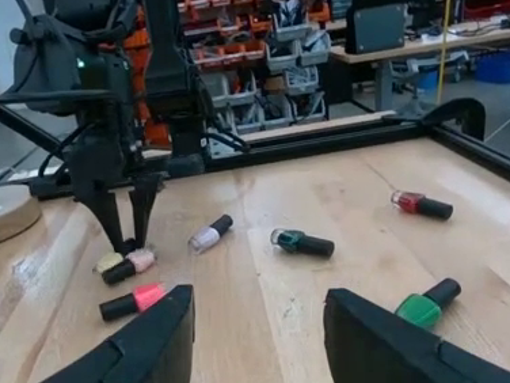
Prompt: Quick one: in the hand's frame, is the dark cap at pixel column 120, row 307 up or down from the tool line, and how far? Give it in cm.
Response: 13.9 down

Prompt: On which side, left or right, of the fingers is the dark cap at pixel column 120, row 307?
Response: left

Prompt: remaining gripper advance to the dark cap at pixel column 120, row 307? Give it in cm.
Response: 23.1

